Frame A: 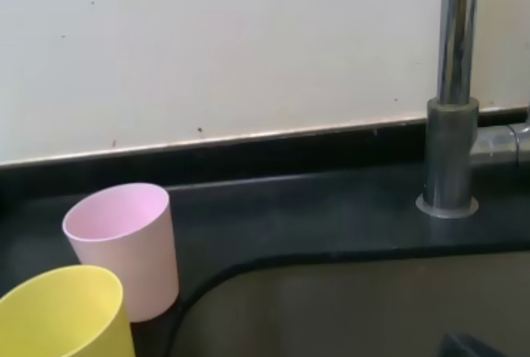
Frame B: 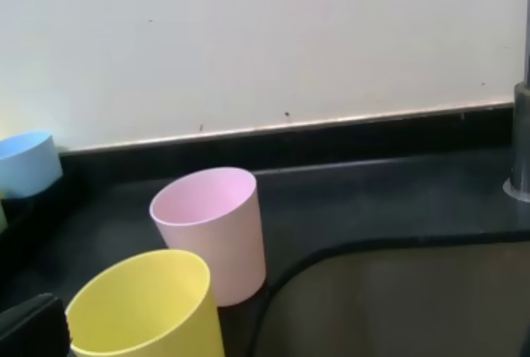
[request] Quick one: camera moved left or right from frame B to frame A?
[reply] right
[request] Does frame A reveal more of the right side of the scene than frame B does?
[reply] yes
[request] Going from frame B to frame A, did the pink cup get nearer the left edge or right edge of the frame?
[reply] left edge
